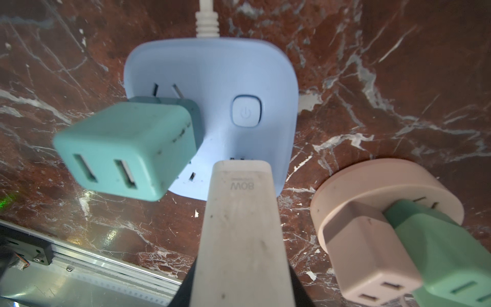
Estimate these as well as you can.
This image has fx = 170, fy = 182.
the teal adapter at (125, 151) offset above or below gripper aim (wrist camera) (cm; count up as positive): 6
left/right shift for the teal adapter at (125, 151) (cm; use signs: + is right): -4
